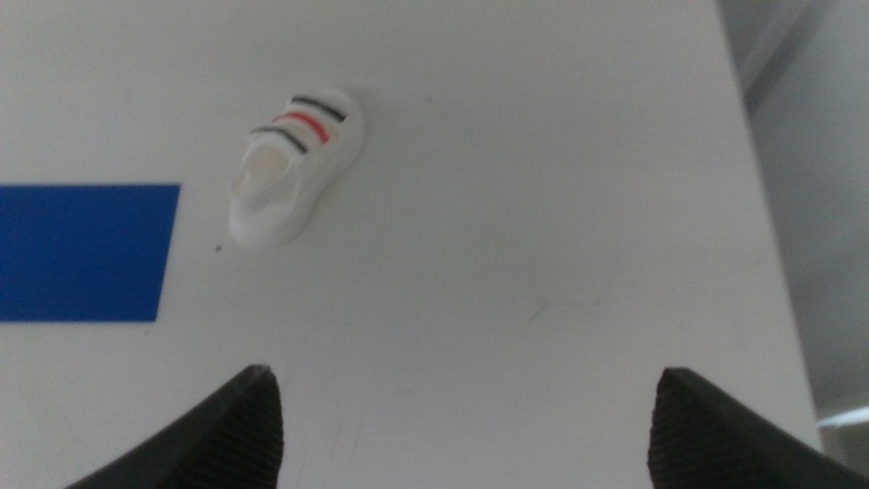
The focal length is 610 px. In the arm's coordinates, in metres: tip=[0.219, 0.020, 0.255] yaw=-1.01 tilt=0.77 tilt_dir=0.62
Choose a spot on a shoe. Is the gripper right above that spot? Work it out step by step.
Shoe: at (295, 184)
Going straight down, the gripper lands at: (467, 479)
Offset right in the image ≈ -0.115 m
Offset up in the image ≈ 0.185 m
Image right, in the arm's axes = (cos(yaw), sin(yaw)) = (cos(-1.01), sin(-1.01)) = (0.532, -0.847)
Image up, in the arm's axes = (-sin(yaw), cos(yaw)) = (0.847, 0.532)
Move = offset right * image right + offset up * image up = -0.115 * (0.532, -0.847) + 0.185 * (0.847, 0.532) = (0.096, 0.196) m
New position = tip + move = (0.219, 0.020) + (0.096, 0.196) = (0.315, 0.216) m
Length of the move = sqrt(0.096^2 + 0.196^2) = 0.218 m
Lined up (within 0.02 m)? 0.218 >= 0.02, so no
